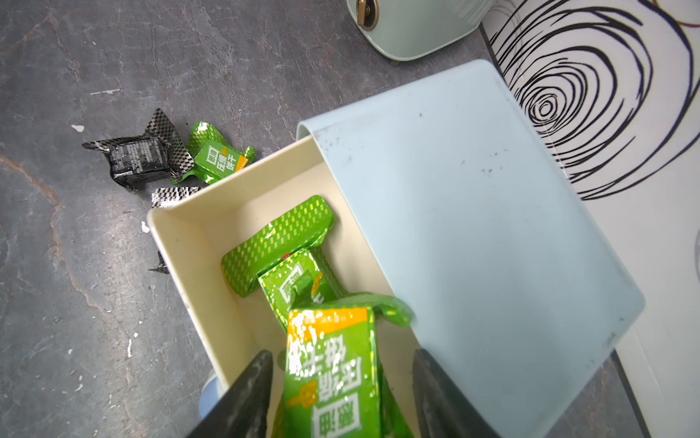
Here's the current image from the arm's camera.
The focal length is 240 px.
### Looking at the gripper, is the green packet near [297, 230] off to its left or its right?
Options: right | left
left

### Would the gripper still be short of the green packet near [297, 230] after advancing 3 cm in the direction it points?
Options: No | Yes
Yes

